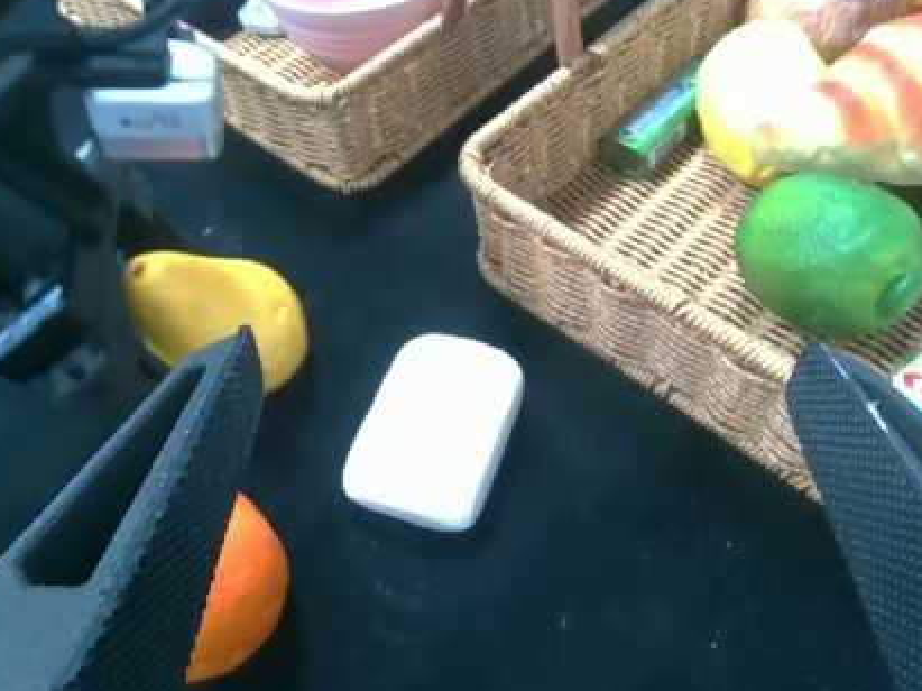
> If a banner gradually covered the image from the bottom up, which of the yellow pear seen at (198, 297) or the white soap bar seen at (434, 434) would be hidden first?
the white soap bar
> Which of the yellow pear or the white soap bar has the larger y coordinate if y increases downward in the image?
the white soap bar
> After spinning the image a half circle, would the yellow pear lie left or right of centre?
right
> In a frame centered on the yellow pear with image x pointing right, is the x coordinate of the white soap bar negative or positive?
positive
